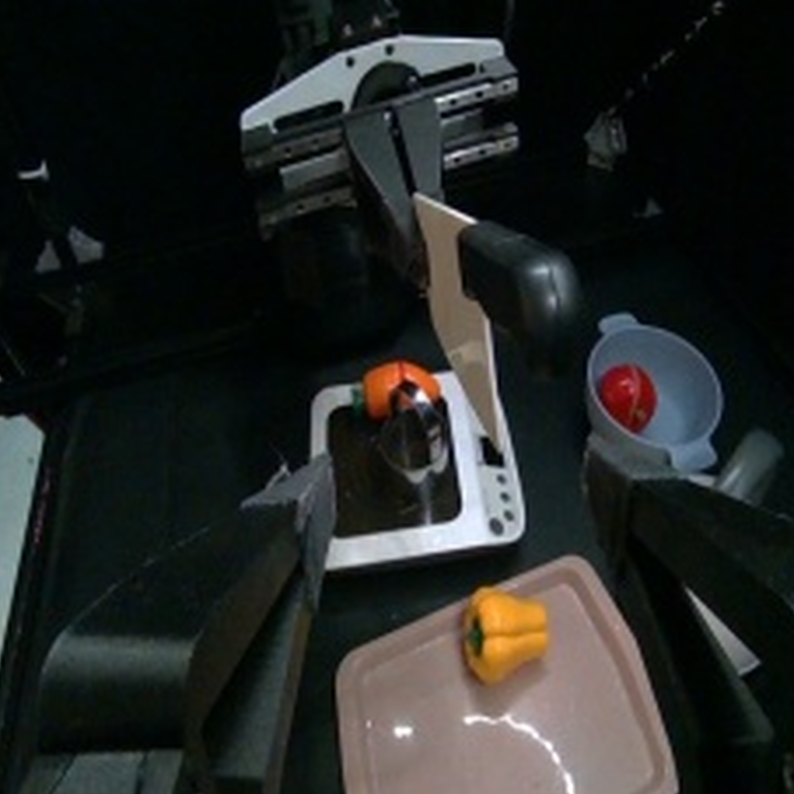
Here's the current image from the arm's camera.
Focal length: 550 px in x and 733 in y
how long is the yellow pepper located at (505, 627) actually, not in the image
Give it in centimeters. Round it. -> 6 cm.
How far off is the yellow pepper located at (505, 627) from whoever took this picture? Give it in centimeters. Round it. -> 39 cm.
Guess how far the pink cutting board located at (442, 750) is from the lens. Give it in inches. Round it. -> 15 in.
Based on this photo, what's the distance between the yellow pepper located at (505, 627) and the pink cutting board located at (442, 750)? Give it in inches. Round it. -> 3 in.
